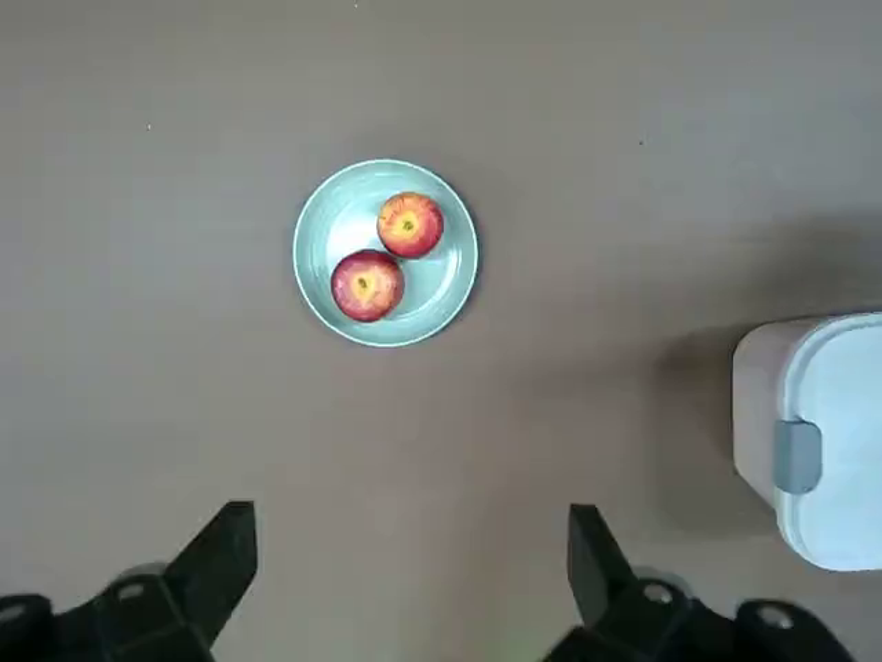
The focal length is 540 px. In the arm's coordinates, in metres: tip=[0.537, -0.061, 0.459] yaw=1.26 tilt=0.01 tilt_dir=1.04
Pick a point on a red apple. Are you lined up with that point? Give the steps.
Red apple: pixel (365, 279)
Where the gripper would land: (440, 331)
Error right in the picture ≈ -0.074 m
Error up in the picture ≈ 0.061 m
Picture right, in the arm's axes = (cos(yaw), sin(yaw)) = (cos(1.26), sin(1.26)) = (0.306, 0.952)
Picture up, in the arm's axes = (-sin(yaw), cos(yaw)) = (-0.952, 0.306)
Move = error right × picture right + error up × picture up = -0.074 × (0.306, 0.952) + 0.061 × (-0.952, 0.306) = (-0.081, -0.052) m
New position = tip + move = (0.537, -0.061) + (-0.081, -0.052) = (0.456, -0.113) m
Length of the move = √((-0.081)² + (-0.052)²) = 0.096 m
Lined up (within 0.02 m)? 0.096 ≥ 0.02, so no
